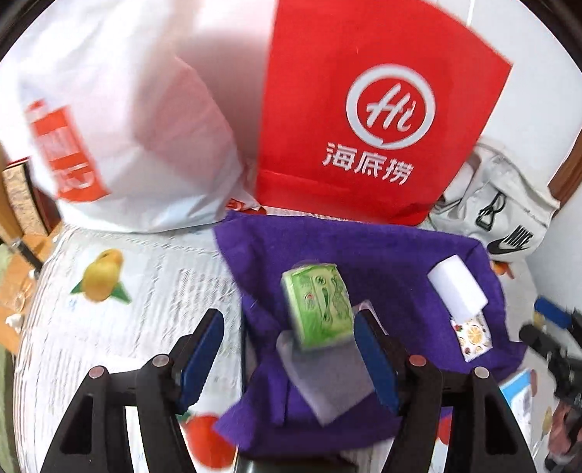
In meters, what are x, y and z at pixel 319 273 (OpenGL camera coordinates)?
(0.025, -0.032, -0.207)

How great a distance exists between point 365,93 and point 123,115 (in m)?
0.183

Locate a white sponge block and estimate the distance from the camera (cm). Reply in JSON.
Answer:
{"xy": [457, 288], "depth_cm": 22.5}

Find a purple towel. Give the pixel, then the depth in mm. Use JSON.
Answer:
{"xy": [389, 254], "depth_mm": 264}

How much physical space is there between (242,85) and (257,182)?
5.19 inches

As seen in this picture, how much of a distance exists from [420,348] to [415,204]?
16.8 cm

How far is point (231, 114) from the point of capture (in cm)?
25.2

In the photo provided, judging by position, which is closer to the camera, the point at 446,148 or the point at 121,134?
the point at 121,134

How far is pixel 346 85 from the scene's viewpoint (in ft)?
0.546

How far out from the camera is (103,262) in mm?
201

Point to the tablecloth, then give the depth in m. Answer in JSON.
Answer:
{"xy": [138, 292], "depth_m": 0.193}

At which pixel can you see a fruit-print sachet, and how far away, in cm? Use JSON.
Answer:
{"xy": [472, 337], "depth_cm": 21.0}

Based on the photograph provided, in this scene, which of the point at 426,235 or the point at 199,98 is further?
the point at 426,235

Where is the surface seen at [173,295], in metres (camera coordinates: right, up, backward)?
(-0.111, -0.054, -0.200)

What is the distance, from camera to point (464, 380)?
2.32 inches

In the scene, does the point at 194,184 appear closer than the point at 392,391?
No

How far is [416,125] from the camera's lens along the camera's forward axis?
185mm

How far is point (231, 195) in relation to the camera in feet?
0.855

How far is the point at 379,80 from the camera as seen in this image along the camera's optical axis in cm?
15.7

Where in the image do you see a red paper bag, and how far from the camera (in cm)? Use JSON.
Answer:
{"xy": [379, 112], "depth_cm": 18.1}

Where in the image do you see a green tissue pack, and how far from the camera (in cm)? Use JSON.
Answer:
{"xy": [318, 306], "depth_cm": 18.7}

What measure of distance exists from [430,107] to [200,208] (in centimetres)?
24.1

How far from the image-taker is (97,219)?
193 mm
